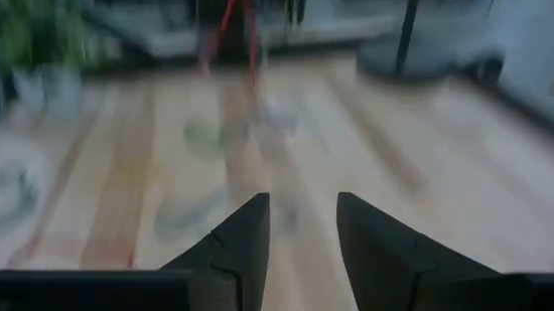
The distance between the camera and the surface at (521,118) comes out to 0.45 metres.
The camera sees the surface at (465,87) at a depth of 0.53 metres.
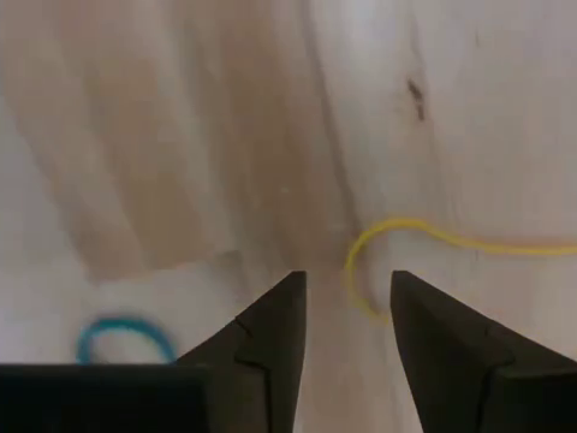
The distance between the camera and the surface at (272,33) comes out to 0.10 metres.
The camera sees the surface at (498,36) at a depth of 0.10 metres.
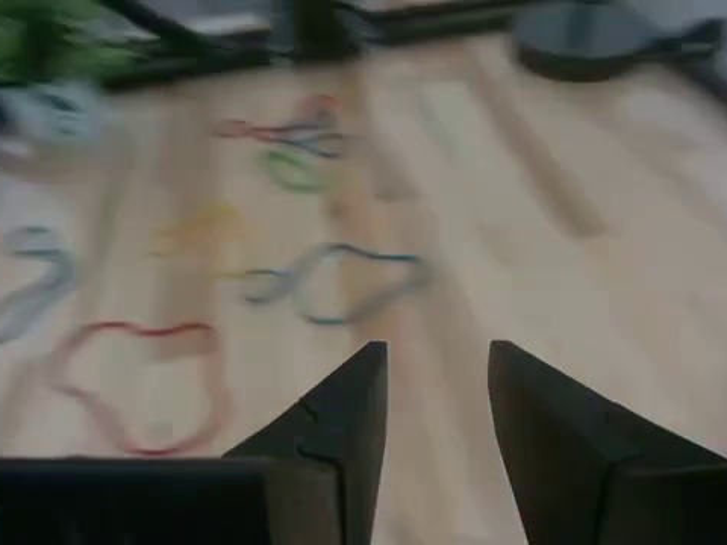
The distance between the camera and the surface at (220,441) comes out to 0.29 metres.
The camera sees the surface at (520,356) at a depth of 0.10 metres.
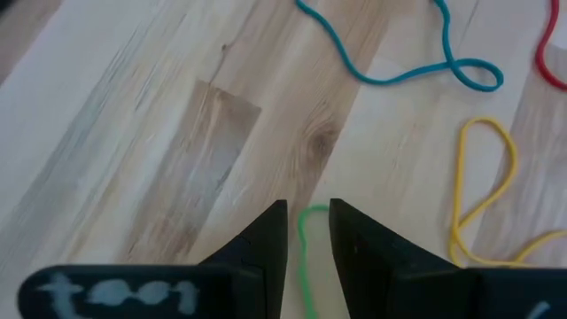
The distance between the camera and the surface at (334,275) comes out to 0.14 metres.
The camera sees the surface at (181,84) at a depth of 0.16 metres.
